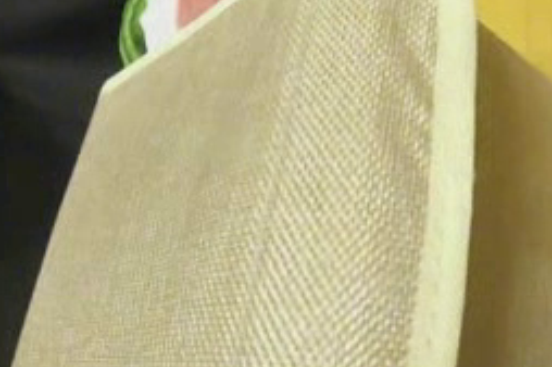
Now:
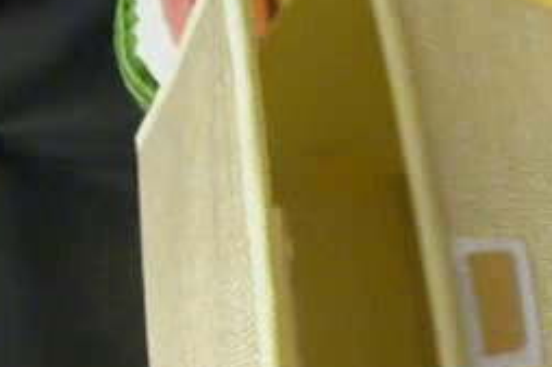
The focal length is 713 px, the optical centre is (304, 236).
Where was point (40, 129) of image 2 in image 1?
[32, 74]
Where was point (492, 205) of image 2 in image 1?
moved
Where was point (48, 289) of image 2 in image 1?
out of view
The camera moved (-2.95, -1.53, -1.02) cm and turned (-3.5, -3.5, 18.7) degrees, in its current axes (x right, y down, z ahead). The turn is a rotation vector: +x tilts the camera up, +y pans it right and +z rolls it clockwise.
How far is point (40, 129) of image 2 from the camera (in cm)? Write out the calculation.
Same point in image 1: (32, 74)
Lens distortion: too large to triangulate
Estimated depth: about 113.3 cm
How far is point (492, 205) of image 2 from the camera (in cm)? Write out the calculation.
Same point in image 1: it moved, so can't triangulate
Estimated depth: about 19.7 cm
